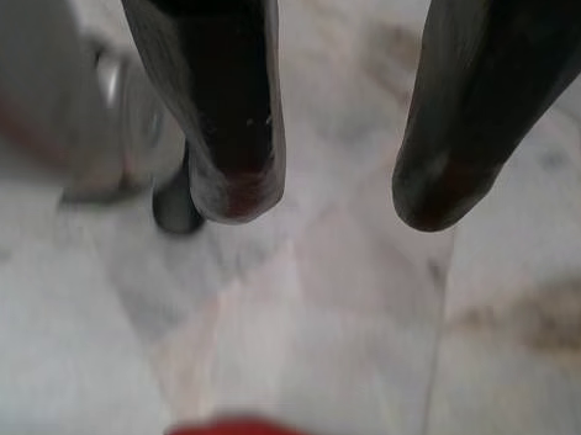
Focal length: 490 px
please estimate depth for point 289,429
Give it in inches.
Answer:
22.1
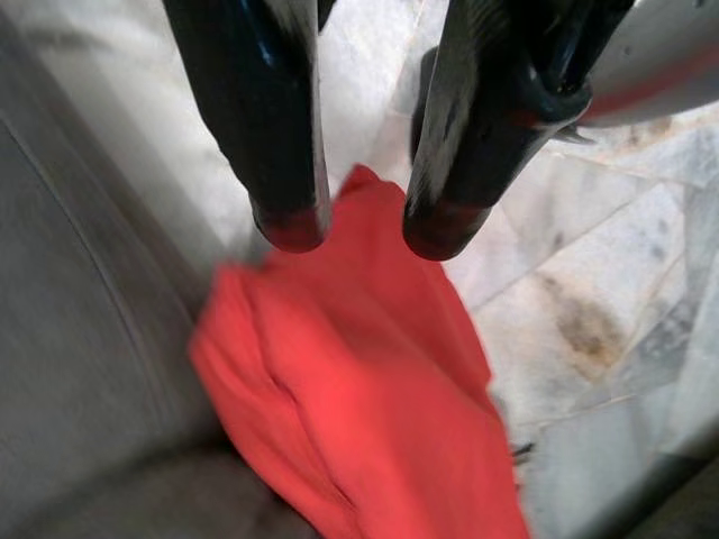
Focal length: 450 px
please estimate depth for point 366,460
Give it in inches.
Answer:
7.4
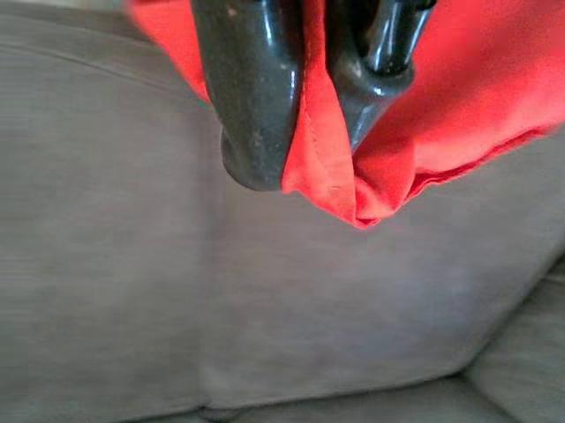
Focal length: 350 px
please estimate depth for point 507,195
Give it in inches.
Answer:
15.9
